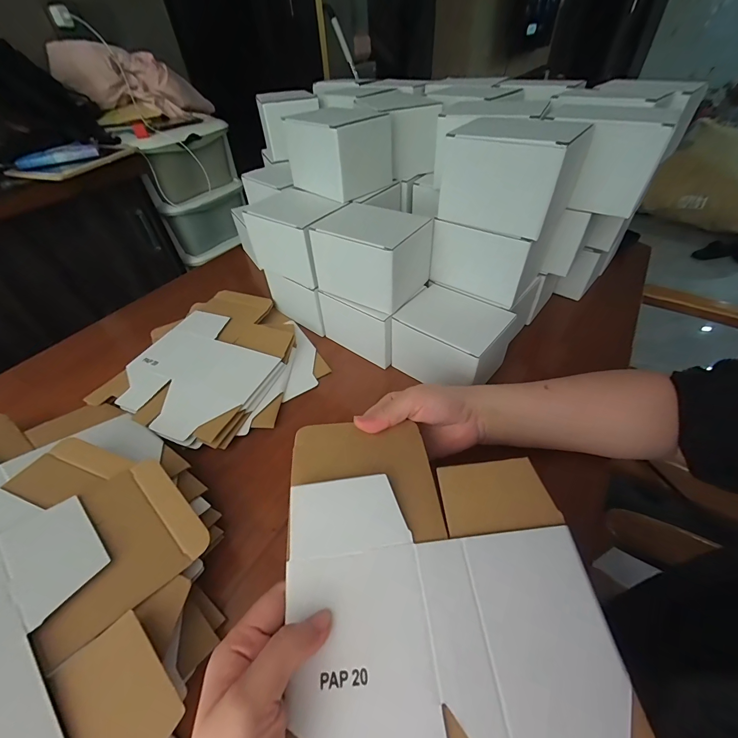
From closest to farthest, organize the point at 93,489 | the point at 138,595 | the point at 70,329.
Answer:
1. the point at 138,595
2. the point at 93,489
3. the point at 70,329

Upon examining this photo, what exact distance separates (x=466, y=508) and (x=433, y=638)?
0.081m

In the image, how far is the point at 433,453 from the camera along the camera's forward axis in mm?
340

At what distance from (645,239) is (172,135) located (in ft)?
7.227

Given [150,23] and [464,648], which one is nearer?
[464,648]

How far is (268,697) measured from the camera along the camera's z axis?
168 mm

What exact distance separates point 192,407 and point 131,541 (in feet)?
0.501

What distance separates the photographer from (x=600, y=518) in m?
0.455

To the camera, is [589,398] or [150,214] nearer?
[589,398]

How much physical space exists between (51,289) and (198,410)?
0.914m

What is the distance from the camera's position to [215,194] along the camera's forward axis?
42.16 inches

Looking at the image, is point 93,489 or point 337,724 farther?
point 93,489

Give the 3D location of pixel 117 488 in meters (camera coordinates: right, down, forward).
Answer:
(-0.223, 0.106, 0.300)

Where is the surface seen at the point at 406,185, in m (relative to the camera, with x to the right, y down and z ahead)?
(0.053, -0.262, 0.483)

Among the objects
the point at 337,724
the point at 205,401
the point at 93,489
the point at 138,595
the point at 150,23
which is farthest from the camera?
the point at 150,23

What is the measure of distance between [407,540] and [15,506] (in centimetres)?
31.4

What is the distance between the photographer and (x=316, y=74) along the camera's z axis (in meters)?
2.001

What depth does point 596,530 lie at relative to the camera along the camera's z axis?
17.71 inches

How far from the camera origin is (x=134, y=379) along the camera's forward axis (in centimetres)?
43.4

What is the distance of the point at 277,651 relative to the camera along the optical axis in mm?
186

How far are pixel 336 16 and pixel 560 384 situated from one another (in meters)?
2.270

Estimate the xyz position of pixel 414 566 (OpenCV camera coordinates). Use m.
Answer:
(0.030, 0.132, 0.226)

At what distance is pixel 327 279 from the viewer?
42.6 centimetres
